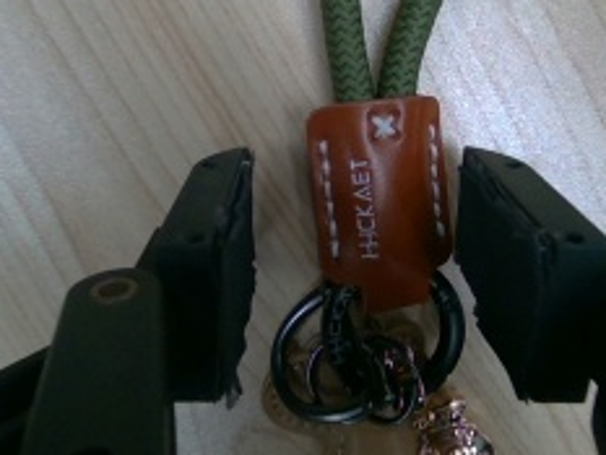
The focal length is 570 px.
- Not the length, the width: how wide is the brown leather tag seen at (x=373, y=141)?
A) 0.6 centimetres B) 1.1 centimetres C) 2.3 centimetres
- C)
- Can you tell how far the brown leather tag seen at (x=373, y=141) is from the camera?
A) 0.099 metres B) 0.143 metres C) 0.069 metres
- A)
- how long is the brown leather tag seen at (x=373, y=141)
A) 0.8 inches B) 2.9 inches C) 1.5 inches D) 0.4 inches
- C)
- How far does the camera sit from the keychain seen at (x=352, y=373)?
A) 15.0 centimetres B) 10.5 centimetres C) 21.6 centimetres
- B)
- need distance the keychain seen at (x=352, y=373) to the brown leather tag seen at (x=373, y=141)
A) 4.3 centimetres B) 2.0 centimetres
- A)
